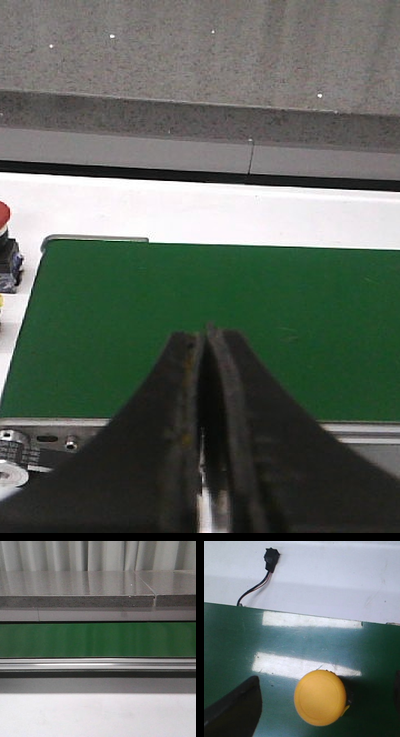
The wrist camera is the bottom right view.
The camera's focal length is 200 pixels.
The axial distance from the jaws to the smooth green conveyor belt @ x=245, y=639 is 0.128 m.
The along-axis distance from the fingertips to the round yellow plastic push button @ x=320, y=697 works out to 0.016 m.
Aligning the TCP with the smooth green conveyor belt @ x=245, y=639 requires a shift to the left.
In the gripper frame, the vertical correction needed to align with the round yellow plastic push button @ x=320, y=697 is 0.018 m down.
